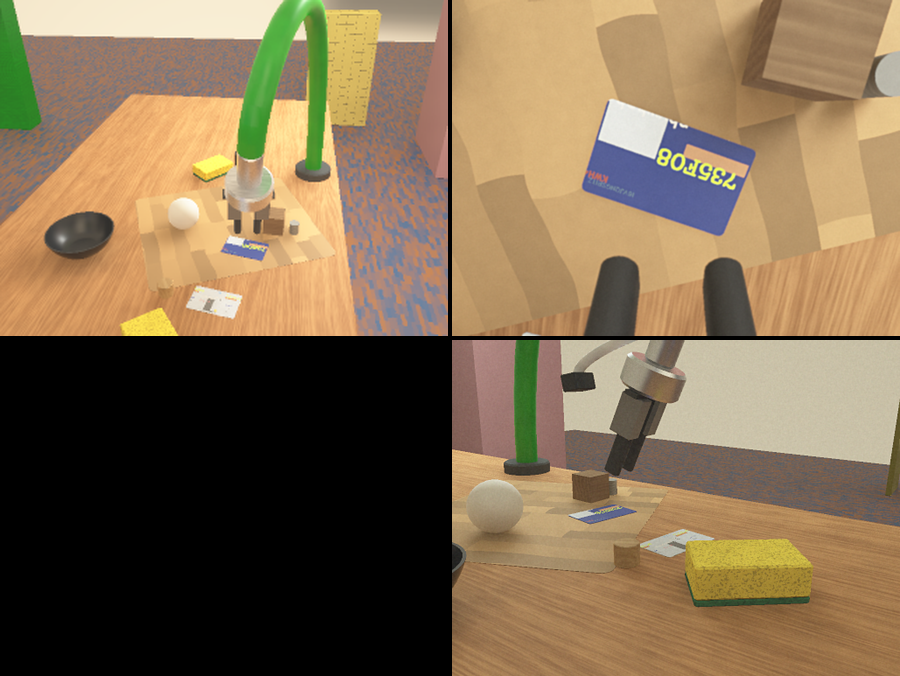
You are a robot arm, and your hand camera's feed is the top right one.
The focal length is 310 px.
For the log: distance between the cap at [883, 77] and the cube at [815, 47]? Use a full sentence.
The straight-line distance between the cap at [883, 77] and the cube at [815, 47] is 4.4 cm.

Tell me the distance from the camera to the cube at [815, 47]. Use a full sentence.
Judging by eye, the cube at [815, 47] is 12.1 cm from the camera.

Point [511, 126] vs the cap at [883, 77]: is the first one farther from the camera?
yes

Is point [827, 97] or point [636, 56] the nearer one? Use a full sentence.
For point [827, 97] versus point [636, 56], closer to the camera is point [827, 97].

